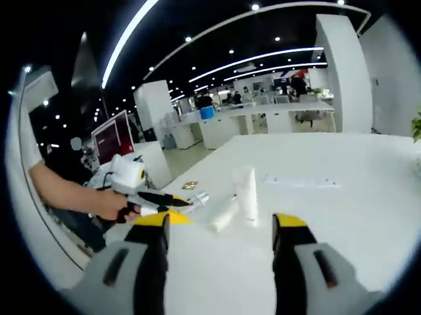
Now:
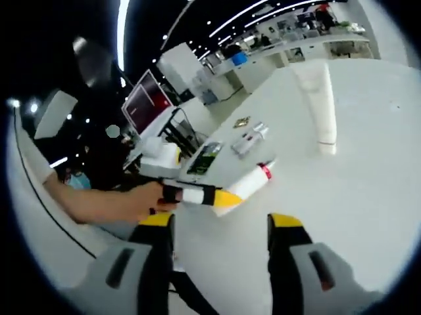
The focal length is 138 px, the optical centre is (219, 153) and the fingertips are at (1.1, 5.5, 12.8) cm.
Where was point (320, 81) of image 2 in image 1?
[245, 180]
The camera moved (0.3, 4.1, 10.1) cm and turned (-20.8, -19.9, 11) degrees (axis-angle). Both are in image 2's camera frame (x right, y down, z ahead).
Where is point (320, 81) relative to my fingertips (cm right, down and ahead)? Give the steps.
In image 1: (245, 180)
Lens distortion: too large to triangulate
Depth by eye ~ 13.4 cm
Right of the camera ~ 14.0 cm
Down from the camera ~ -10.1 cm
From the fingertips = (right, down, depth) - fingertips = (14.0, -10.1, 13.4) - (1.1, 5.5, 12.8) = (12.9, -15.6, 0.6) cm
Between the fingers? no
